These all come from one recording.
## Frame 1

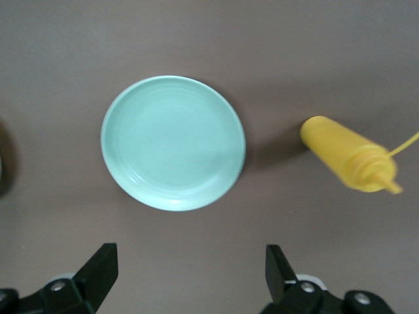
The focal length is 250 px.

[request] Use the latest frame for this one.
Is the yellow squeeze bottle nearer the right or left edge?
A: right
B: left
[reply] A
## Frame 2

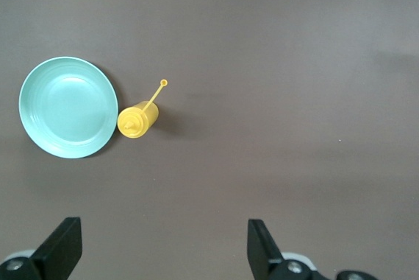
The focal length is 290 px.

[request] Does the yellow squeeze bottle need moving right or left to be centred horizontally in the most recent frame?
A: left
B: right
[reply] B
